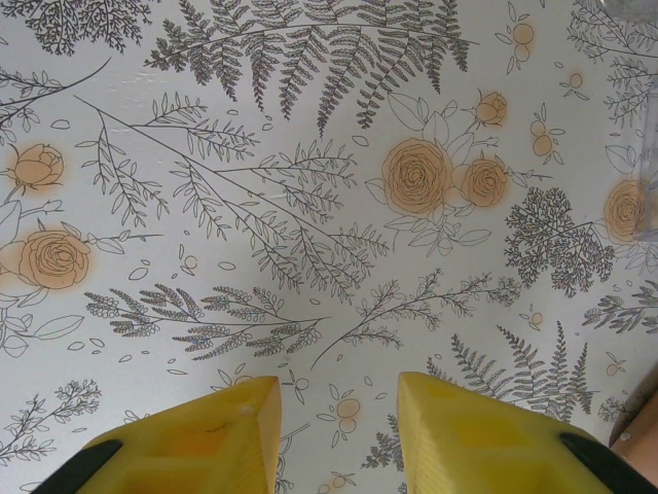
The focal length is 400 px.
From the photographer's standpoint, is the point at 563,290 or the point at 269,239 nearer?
the point at 269,239

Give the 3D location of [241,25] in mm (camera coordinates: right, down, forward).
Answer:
(-42, -101, 181)

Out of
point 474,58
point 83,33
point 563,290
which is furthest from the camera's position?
point 563,290

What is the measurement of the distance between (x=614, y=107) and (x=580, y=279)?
0.345 feet

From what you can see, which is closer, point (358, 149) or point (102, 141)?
point (102, 141)

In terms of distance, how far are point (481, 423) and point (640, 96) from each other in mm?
264

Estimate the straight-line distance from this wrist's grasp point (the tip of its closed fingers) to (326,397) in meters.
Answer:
0.128

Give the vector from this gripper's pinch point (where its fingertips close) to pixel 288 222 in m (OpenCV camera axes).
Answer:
(-0.023, -0.047, 0.104)

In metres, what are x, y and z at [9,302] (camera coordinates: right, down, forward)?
(-0.140, 0.024, 0.172)

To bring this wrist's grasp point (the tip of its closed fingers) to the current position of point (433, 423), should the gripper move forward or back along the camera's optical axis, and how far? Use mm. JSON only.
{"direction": "back", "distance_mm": 26}

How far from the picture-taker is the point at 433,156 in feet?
0.697

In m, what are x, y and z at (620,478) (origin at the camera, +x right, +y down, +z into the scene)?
(0.039, 0.031, 0.053)

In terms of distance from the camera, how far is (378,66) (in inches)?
7.84

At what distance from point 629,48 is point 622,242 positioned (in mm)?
116

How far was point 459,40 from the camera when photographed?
0.683ft

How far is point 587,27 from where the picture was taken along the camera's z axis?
0.226 metres

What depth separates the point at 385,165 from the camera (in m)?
0.206

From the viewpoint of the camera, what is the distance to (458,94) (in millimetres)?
212

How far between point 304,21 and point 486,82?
0.102m

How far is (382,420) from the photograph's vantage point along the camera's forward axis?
0.224 meters

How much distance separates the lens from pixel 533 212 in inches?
9.13

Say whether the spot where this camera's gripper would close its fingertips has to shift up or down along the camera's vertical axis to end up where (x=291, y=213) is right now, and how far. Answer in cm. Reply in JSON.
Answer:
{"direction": "up", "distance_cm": 5.1}

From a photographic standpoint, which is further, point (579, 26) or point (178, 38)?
point (579, 26)

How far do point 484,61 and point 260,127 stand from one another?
0.412 feet

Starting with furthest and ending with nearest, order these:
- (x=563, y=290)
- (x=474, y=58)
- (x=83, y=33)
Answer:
(x=563, y=290) → (x=474, y=58) → (x=83, y=33)

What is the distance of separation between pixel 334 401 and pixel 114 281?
0.412 feet

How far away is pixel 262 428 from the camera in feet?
0.249
